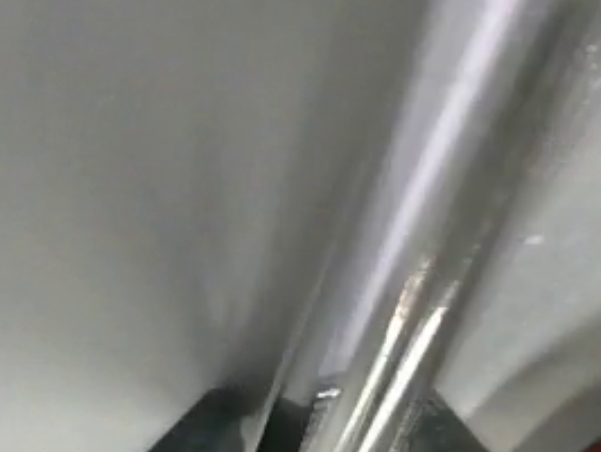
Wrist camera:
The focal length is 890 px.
**Along the viewing direction, how far away is the spot at pixel column 5, row 206?
A. 49 centimeters
B. 25 centimeters
C. 12 centimeters**
C

**Depth to the spot at pixel column 123, row 353, please.
A. 27 centimeters
B. 14 centimeters**
B

**Tell me if the spot at pixel column 593, row 270 is nearer to the camera than 7 centimeters.
A. Yes
B. No**
B

**How far away from the viewer does the spot at pixel column 120, row 380 sit?
A. 10 centimeters
B. 14 centimeters**
B

**Guess how far the spot at pixel column 272, row 48 is from the lens.
A. 8 centimeters
B. 11 centimeters**
B

**please estimate depth for the spot at pixel column 394, row 157
A. 19 centimeters
B. 32 centimeters
C. 12 centimeters**
C

**Report the depth value at the spot at pixel column 425, row 73.
A. 11 centimeters
B. 22 centimeters**
A

